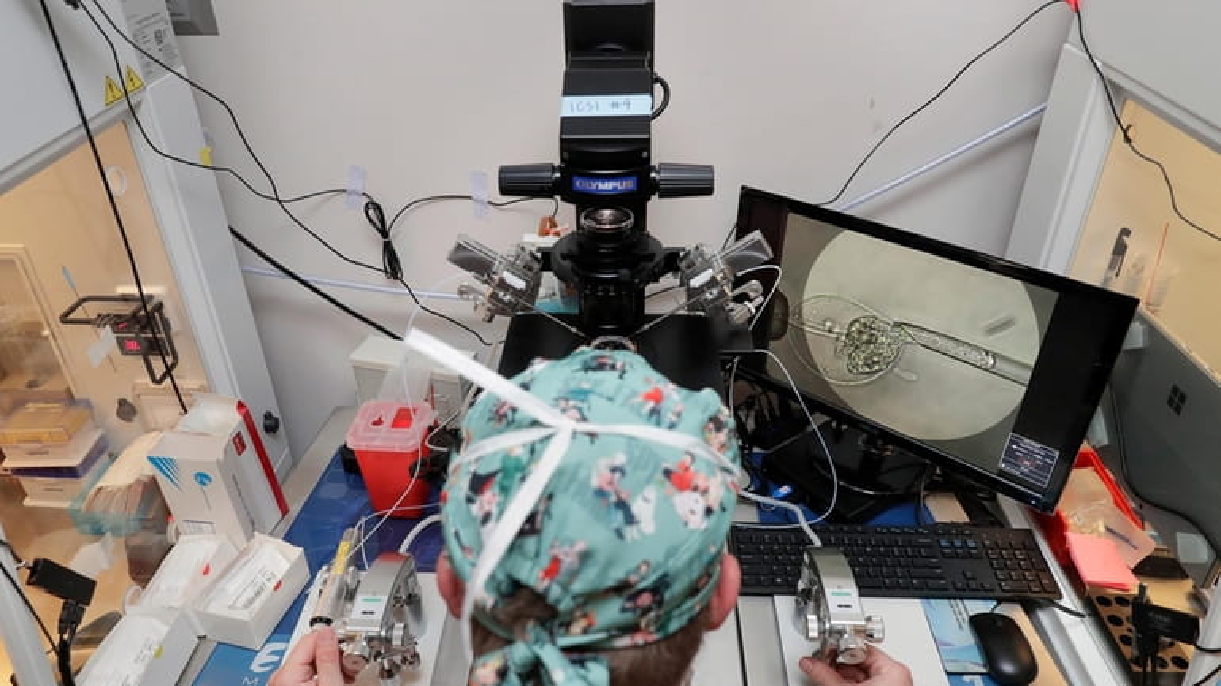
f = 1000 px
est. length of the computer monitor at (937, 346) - 0.5 metres
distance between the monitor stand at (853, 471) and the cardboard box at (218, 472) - 0.8 metres
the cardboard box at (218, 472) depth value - 1.3 metres
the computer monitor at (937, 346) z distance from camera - 1.2 metres
